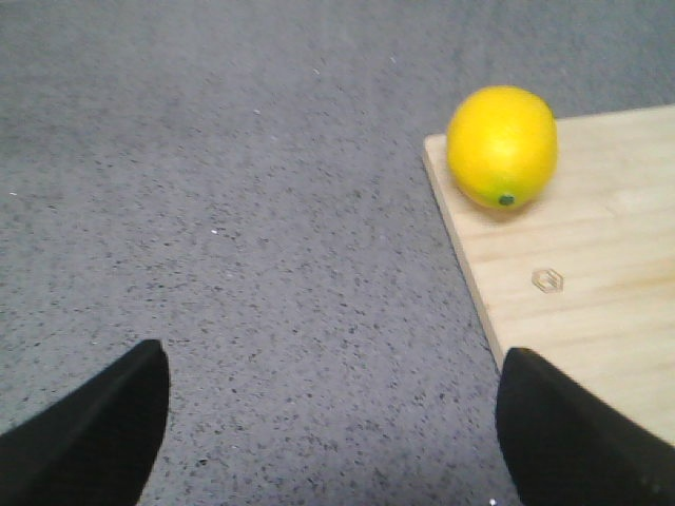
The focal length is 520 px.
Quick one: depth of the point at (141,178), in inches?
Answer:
15.5 in
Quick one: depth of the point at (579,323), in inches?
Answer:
11.1 in
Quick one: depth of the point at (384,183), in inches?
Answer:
15.0 in
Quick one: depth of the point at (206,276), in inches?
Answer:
13.2 in
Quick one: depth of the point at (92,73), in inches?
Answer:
19.1 in
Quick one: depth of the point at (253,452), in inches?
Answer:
10.4 in
